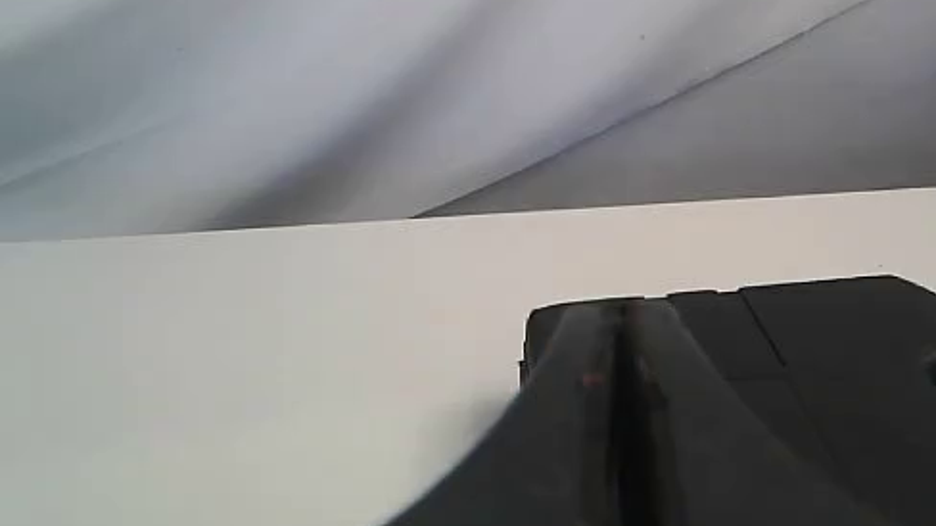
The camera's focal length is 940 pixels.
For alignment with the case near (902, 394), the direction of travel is right.
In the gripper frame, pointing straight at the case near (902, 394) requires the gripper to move down.
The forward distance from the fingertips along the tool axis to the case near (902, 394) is 0.236 meters.
